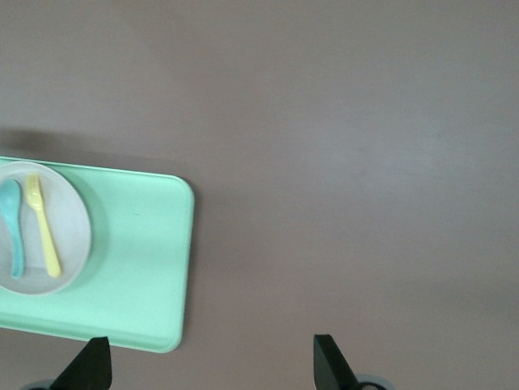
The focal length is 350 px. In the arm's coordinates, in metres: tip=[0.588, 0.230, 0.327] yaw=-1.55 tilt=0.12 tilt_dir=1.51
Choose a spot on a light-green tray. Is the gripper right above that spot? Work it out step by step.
Light-green tray: at (127, 297)
Where the gripper would land: (254, 233)
Offset right in the picture ≈ -0.193 m
Offset up in the picture ≈ -0.100 m
Picture right, in the arm's axes = (cos(yaw), sin(yaw)) = (cos(-1.55), sin(-1.55)) = (0.021, -1.000)
Picture up, in the arm's axes = (-sin(yaw), cos(yaw)) = (1.000, 0.021)
Move = offset right × picture right + offset up × picture up = -0.193 × (0.021, -1.000) + (-0.100) × (1.000, 0.021) = (-0.104, 0.191) m
New position = tip + move = (0.588, 0.230) + (-0.104, 0.191) = (0.484, 0.421) m
Length of the move = √((-0.104)² + 0.191²) = 0.217 m
Lined up (within 0.02 m)? 0.217 ≥ 0.02, so no
